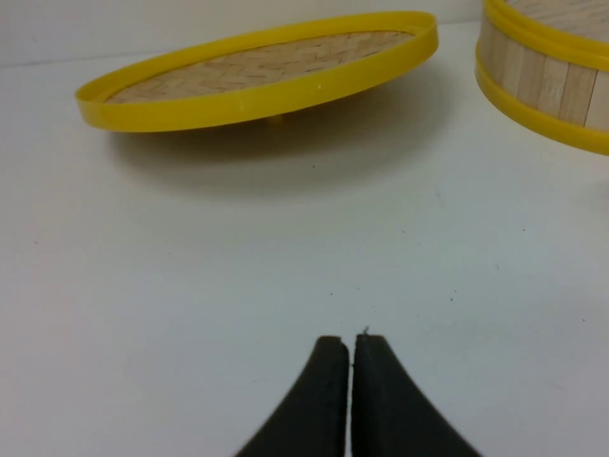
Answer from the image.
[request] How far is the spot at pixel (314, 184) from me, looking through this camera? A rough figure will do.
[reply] around 39 centimeters
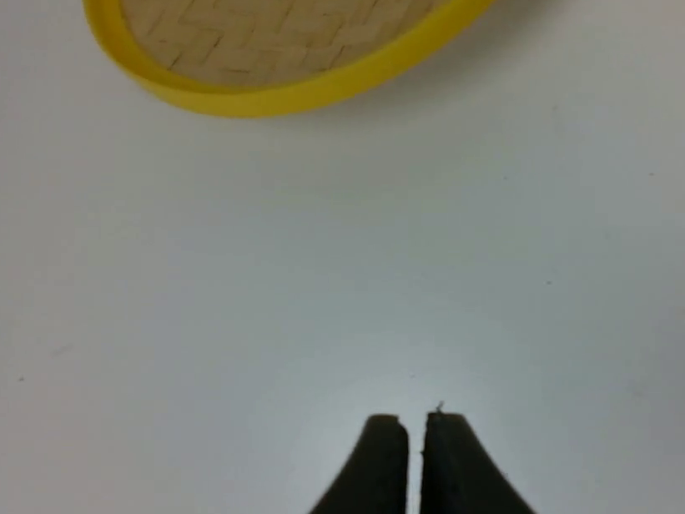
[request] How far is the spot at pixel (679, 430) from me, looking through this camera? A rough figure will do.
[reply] around 35 centimeters
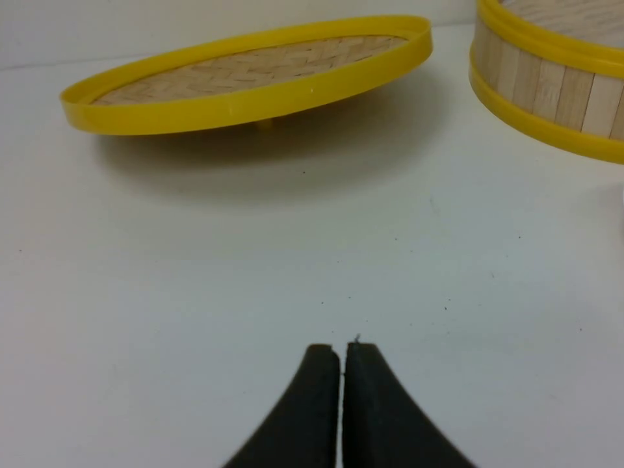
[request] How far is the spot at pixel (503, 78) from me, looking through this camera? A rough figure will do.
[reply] around 42 centimeters
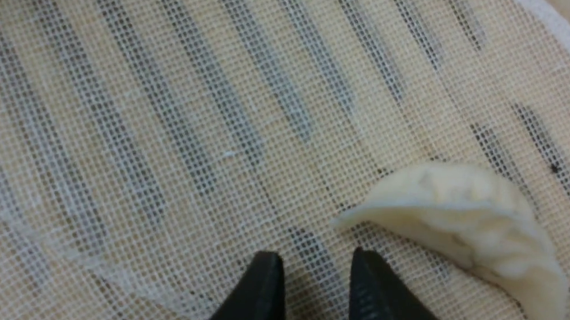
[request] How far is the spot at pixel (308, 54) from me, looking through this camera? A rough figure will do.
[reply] around 14 centimeters
